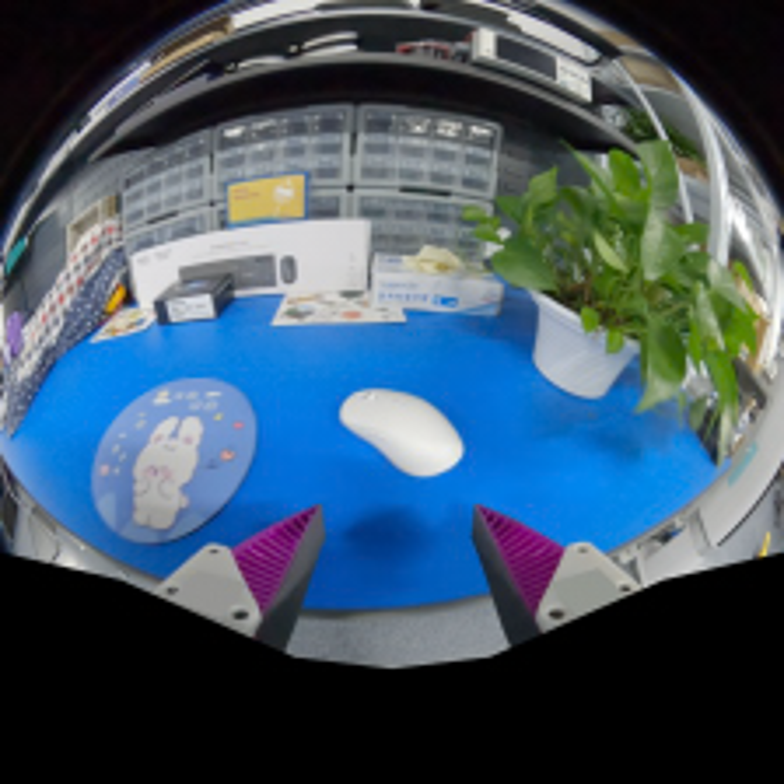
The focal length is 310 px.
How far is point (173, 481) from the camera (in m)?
0.211
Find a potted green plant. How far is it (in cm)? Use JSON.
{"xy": [607, 271], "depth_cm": 24.6}
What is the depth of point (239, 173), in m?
0.419
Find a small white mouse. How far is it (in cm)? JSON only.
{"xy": [411, 435], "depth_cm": 24.9}
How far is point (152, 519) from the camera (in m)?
0.176
